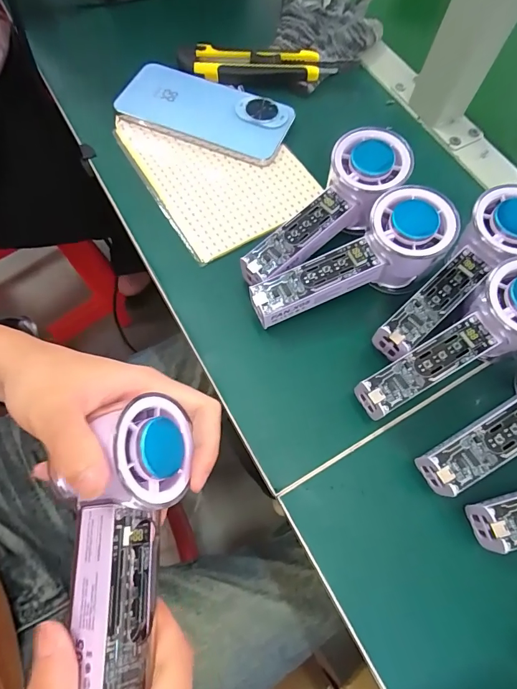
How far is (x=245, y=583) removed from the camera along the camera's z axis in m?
0.44

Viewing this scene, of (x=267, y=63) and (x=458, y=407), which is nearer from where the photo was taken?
(x=458, y=407)

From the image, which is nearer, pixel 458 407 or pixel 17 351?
pixel 17 351

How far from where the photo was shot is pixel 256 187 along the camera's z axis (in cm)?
34.8

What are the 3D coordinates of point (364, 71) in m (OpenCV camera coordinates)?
(0.107, -0.276, 0.400)

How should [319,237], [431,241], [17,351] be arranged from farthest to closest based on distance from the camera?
1. [319,237]
2. [431,241]
3. [17,351]

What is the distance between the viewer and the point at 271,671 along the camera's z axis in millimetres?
404

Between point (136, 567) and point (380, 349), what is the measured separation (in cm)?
20.7

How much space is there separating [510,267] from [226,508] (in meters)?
0.79

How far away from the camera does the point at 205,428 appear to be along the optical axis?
22.6cm

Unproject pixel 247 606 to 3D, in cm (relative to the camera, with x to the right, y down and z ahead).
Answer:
(-1.2, 27.7, 42.0)

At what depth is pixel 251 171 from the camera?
0.35 meters

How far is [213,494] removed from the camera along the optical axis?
0.89 meters

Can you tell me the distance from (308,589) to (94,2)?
0.70 metres

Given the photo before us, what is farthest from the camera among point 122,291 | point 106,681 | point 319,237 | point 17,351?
point 122,291

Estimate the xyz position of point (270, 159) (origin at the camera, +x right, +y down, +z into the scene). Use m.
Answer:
(0.010, -0.164, 0.353)

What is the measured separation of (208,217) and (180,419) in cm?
18.4

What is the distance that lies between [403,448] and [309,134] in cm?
31.3

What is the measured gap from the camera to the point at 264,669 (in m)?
0.40

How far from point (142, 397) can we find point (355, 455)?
14.7cm

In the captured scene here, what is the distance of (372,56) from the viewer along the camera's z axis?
0.42 metres

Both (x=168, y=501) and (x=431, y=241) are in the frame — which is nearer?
(x=168, y=501)

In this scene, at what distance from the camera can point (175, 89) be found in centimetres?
38.0
